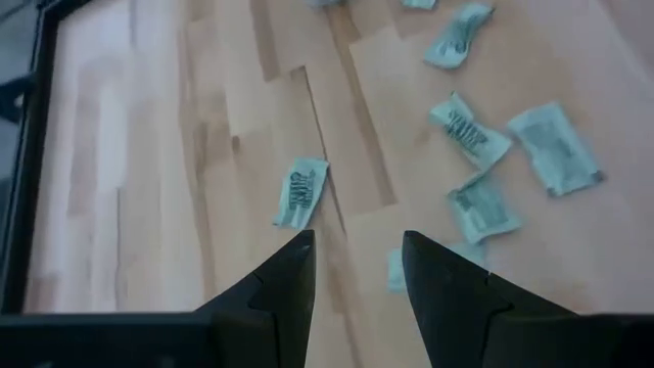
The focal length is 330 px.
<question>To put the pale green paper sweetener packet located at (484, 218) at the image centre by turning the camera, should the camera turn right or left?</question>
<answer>Right.</answer>
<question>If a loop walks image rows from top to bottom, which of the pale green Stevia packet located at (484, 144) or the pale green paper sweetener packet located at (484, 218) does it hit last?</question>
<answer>The pale green paper sweetener packet.</answer>
